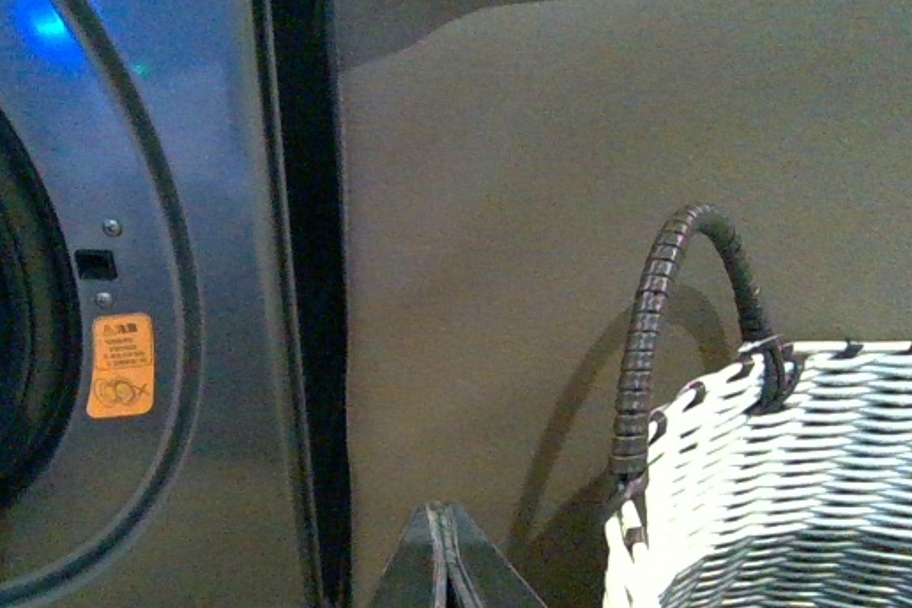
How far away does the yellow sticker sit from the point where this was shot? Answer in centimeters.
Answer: 37.5 centimeters
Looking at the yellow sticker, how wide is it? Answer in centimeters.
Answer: 3.3 centimeters
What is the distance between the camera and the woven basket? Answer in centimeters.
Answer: 39.1 centimeters
